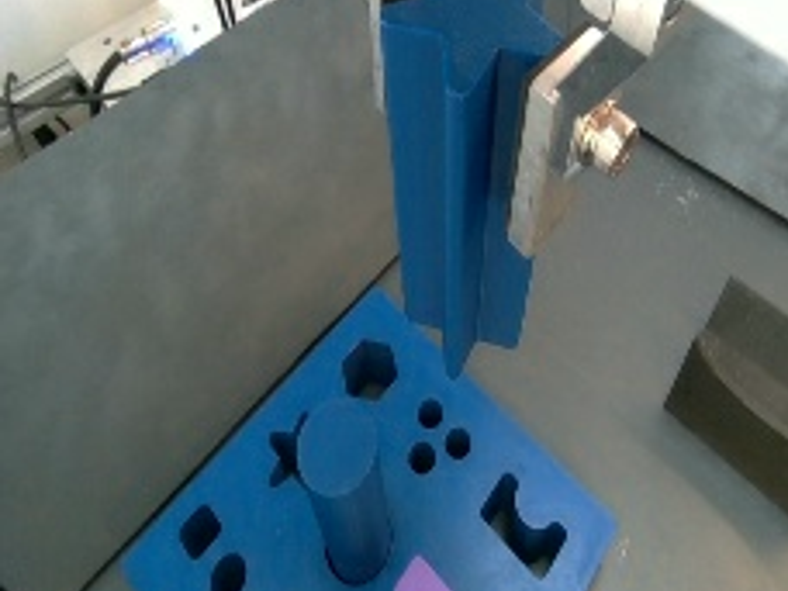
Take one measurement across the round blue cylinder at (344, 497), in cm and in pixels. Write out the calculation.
Actual size ≈ 9.8 cm
Edges: (331, 403), (356, 581)
Size in the image = √((356 − 331)² + (581 − 403)²) = 180 px
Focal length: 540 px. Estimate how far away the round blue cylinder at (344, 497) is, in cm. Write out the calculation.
Distance = focal length × actual size ÷ size in the image = 540 × 9.8 ÷ 180 = 29.4 cm
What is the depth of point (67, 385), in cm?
37.6
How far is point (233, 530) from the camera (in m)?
0.35
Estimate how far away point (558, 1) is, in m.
0.65
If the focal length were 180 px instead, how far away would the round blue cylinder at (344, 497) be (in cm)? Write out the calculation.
Distance = focal length × actual size ÷ size in the image = 180 × 9.8 ÷ 180 = 9.8 cm
